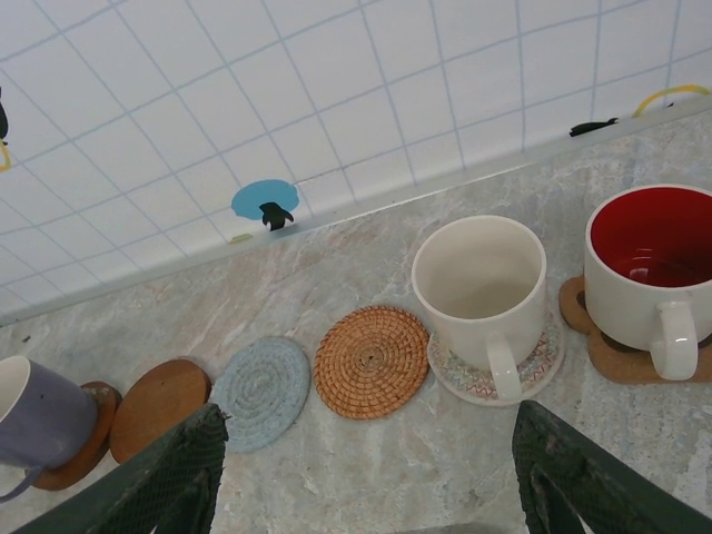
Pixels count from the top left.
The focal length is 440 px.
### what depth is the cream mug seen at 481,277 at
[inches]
12.9 inches.

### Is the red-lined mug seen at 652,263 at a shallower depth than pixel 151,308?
Yes.

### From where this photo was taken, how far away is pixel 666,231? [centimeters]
30.0 centimeters.

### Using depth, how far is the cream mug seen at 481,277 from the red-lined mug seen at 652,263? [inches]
5.1 inches.

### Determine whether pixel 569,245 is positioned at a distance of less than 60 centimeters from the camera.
Yes.

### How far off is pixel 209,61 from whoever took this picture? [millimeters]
423 millimeters.

